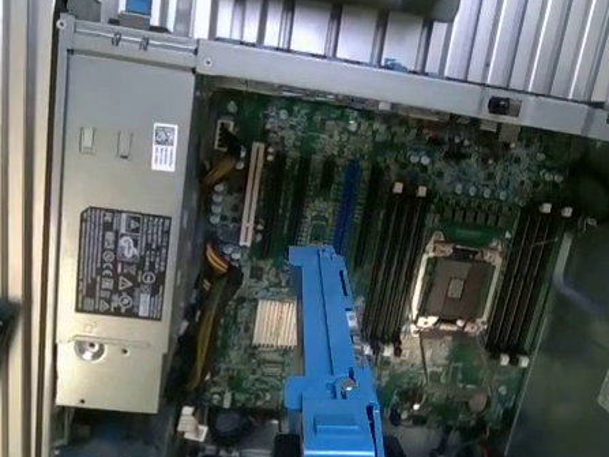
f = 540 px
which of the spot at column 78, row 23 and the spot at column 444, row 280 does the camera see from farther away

the spot at column 444, row 280

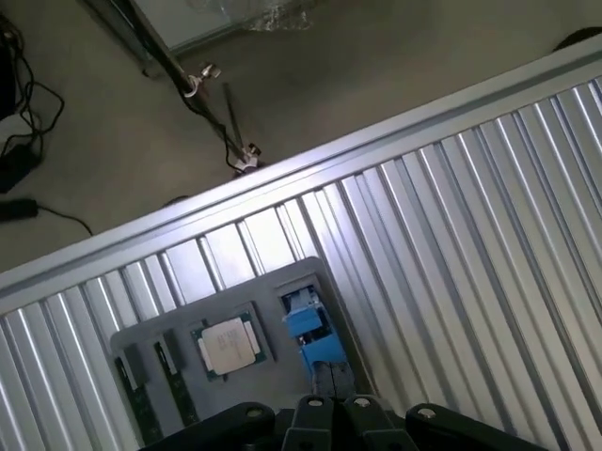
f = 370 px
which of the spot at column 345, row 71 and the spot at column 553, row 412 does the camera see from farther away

the spot at column 345, row 71

